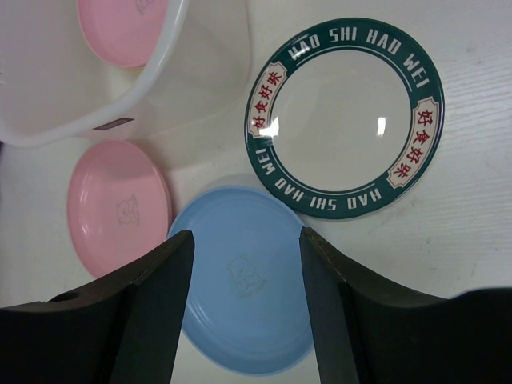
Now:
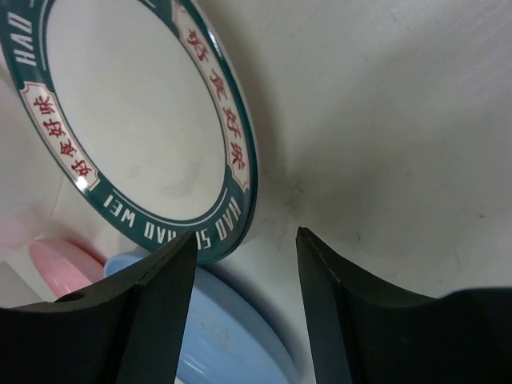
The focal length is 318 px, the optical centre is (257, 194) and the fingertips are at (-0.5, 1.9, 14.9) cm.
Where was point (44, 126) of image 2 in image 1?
[261, 86]
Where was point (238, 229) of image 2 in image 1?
[372, 207]
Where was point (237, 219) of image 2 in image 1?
[374, 200]
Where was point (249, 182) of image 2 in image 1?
[404, 185]
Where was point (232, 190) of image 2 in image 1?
[380, 185]
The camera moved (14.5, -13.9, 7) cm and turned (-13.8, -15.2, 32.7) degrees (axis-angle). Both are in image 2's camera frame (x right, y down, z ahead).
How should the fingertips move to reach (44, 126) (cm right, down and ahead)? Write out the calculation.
Same point in image 1: (261, 86)
Lens distortion: small
Corrected for the turn = (261, 86) rotated by (13.8, 15.2, -32.7) degrees = (257, -14)
Parallax in x = 257 - 44 = 213 px
Pixels from centre = 257 - 257 = 0 px
Depth = (focal length * move right - pixels from centre * move ahead) / parallax = (318 * 14.5 - 0 * 7) / 213 = (4611 - 0) / 213 = 4611 / 213 = 21.6 cm
Right of the camera ≈ -14.7 cm
Down from the camera ≈ -4.7 cm
Offset = (right, down, depth) - fingertips = (-14.7, -4.7, 21.6) - (-0.5, 1.9, 14.9) = (-14.2, -6.6, 6.7) cm
Would closing now pinch that exact spot? no
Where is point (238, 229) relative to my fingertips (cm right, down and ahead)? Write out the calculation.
Same point in image 1: (372, 207)
Lens distortion: small
Corrected for the turn = (372, 207) rotated by (13.8, 15.2, -32.7) degrees = (446, 25)
Parallax in x = 446 - 238 = 208 px
Pixels from centre = 446 - 257 = 189 px
Depth = (focal length * move right - pixels from centre * move ahead) / parallax = (318 * 14.5 - 189 * 7) / 208 = (4611 - 1323) / 208 = 3288 / 208 = 15.8 cm
Right of the camera = (x - centre x) * depth / focal length = (238 - 257) * 15.8 / 318 = -0.9 cm
Down from the camera = (y - centre y) * depth / focal length = (229 - 194) * 15.8 / 318 = 1.7 cm
Offset = (right, down, depth) - fingertips = (-0.9, 1.7, 15.8) - (-0.5, 1.9, 14.9) = (-0.4, -0.2, 0.9) cm
Would closing now pinch that exact spot? maybe
